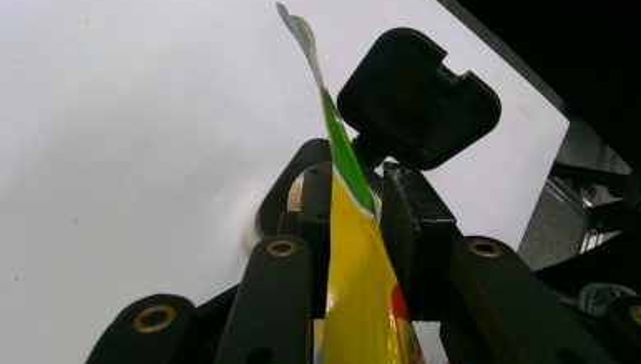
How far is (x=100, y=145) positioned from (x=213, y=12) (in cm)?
15.2

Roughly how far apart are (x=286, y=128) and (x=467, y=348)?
26.0 centimetres

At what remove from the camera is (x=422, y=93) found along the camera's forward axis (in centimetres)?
18.5

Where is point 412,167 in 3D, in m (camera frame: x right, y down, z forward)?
(0.058, -0.009, 0.225)

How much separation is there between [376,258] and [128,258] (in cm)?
21.5

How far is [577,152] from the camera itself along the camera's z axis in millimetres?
1385

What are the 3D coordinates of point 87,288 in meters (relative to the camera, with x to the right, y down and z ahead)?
(-0.149, 0.068, 0.230)

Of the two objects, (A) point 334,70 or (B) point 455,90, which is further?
(A) point 334,70

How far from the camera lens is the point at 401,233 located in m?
0.088

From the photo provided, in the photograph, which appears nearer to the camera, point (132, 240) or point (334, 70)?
point (132, 240)

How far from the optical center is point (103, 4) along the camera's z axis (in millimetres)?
290

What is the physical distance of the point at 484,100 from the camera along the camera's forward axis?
0.172 meters

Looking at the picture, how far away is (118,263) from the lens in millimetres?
239

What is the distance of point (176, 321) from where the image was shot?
2.33 inches

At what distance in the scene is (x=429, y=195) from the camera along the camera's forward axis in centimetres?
9.0

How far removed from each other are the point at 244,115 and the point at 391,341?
0.258m

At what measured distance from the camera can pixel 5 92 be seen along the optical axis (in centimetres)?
24.9

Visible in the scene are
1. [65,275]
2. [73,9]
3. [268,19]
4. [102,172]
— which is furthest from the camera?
[268,19]

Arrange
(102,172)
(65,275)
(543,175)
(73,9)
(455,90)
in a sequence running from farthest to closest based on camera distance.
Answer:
(543,175) → (73,9) → (102,172) → (65,275) → (455,90)

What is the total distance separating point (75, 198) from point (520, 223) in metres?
0.390

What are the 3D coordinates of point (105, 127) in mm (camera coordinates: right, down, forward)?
(-156, -40, 263)

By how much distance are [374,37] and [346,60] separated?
4.8 centimetres
